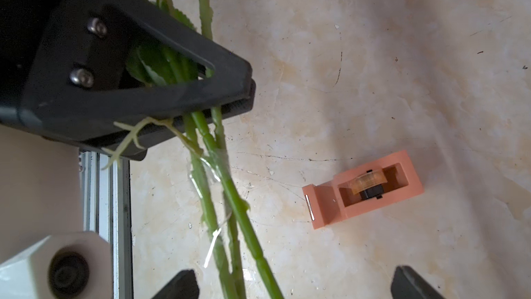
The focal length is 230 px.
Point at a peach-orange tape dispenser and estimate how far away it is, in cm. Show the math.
Position in the image: (383, 182)
Edges: (308, 209), (414, 170)
Size in the image = √((414 - 308)² + (209 - 170)²) = 113 px
Actual size ≈ 11.2 cm
Depth = focal length · actual size / size in the image = 230 · 11.2 / 113 = 22.8 cm
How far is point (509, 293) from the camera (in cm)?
23.7
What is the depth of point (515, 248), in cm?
24.3
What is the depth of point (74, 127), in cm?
9.7
